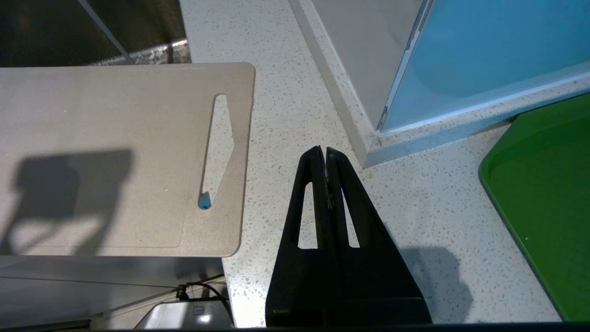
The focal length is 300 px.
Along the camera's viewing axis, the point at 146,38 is 67.4 cm out.
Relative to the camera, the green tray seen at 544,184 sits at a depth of 32.3 cm.
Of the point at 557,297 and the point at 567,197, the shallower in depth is the point at 557,297.
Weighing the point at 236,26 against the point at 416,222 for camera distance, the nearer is the point at 416,222.
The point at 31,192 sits 33.9 cm from the camera.
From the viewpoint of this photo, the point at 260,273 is 29.9 cm away.
